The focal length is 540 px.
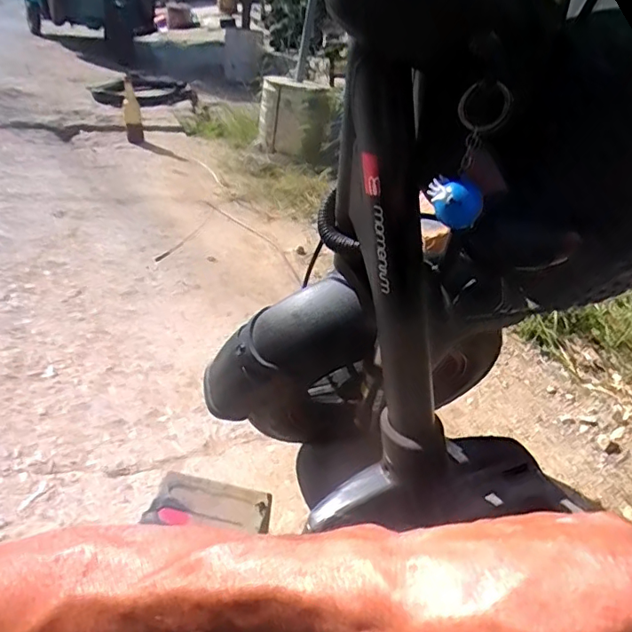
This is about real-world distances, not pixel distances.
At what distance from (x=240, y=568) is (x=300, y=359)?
0.461 metres

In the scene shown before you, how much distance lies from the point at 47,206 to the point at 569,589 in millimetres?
1988

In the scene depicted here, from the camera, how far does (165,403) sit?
1.028 metres

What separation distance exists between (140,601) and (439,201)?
270 mm

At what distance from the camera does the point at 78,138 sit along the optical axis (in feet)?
8.021

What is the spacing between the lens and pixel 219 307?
131.4 centimetres

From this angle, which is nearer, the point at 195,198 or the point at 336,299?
the point at 336,299

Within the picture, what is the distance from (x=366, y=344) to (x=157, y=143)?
90.46 inches

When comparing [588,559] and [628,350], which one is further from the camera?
[628,350]

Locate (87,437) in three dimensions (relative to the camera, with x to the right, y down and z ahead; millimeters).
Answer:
(-389, 206, 926)

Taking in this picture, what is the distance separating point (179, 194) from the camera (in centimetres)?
208.7

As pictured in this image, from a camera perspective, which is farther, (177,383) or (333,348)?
(177,383)

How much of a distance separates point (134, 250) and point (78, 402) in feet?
2.318

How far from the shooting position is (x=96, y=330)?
1.211 metres

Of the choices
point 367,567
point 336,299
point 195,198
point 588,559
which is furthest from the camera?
point 195,198

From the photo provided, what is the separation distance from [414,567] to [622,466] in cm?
91.5

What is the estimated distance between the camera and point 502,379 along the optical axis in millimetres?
1138

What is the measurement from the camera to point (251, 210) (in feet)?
6.199

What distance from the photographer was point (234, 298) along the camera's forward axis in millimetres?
1338

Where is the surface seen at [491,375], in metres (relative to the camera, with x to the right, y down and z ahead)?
(0.370, 0.127, 1.149)

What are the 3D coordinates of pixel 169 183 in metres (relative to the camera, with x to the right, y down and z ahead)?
(-0.579, -0.523, 2.146)

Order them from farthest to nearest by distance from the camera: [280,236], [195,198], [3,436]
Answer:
[195,198] → [280,236] → [3,436]

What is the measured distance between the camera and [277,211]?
72.26 inches
